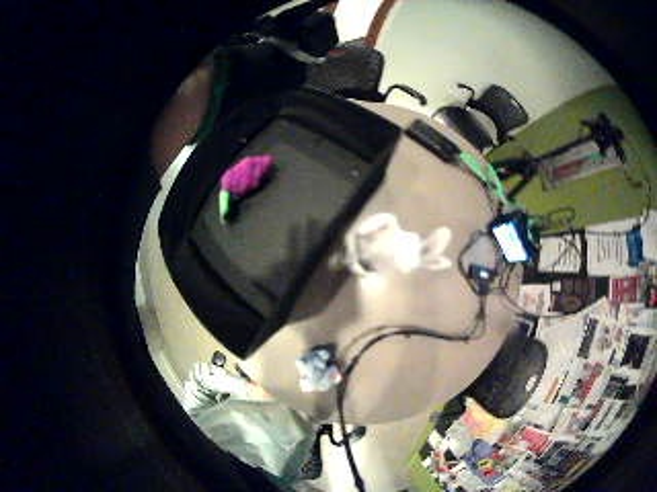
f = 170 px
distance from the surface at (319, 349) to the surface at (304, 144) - 44.8 cm
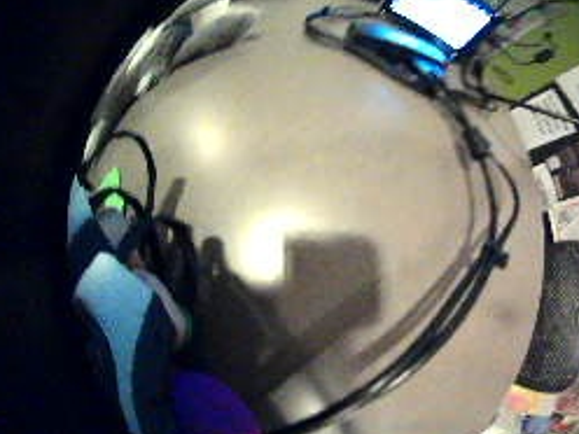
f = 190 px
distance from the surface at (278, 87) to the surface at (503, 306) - 26.0 cm
